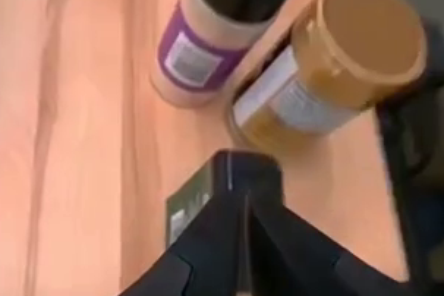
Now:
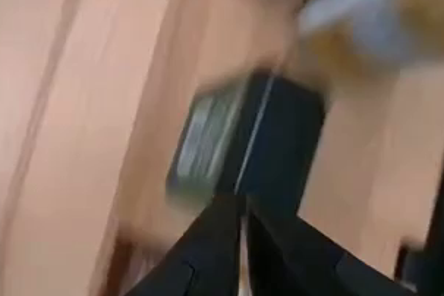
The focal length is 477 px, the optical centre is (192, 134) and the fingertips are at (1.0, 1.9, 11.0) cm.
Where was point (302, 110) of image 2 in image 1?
[261, 178]
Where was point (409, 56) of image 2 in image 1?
[328, 120]
